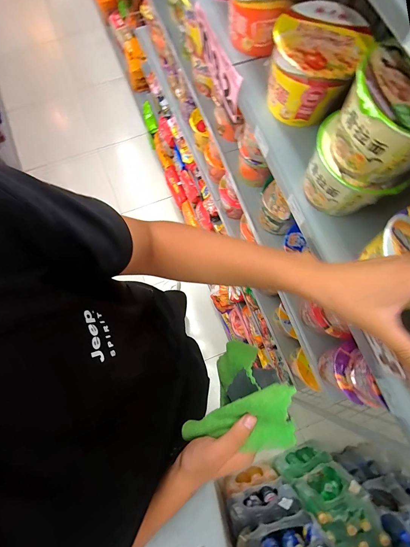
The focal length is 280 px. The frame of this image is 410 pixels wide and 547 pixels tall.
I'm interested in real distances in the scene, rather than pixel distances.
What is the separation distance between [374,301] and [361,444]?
1489 mm

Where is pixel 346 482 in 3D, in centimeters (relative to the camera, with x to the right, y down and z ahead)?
(55.2, 82.2, 106.0)

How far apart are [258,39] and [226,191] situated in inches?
16.55

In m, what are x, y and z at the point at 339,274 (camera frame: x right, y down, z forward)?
(0.136, 0.002, 0.286)

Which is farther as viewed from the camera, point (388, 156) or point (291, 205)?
point (291, 205)

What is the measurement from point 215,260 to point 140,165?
1.90m

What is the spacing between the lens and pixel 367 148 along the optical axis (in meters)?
0.34

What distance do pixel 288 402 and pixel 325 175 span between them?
12.45 inches

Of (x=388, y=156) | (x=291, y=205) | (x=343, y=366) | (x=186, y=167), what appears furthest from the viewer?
(x=186, y=167)

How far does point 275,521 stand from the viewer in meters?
0.87

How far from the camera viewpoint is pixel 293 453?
1.34 m

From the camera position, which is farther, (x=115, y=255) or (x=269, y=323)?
(x=269, y=323)

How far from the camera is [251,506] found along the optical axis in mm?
990

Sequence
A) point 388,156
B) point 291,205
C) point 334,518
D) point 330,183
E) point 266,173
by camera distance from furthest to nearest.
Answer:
point 334,518 > point 266,173 > point 291,205 > point 330,183 > point 388,156

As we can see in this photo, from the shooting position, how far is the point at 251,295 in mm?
1019

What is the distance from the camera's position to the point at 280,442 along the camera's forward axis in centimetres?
30.4

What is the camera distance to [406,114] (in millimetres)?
302

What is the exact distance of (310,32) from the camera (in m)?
0.44

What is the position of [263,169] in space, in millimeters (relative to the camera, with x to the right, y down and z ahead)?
(139, -248, 683)

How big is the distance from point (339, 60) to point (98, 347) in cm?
51.6

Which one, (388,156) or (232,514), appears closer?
(388,156)

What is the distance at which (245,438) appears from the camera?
0.31 metres

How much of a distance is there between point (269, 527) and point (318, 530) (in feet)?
0.49
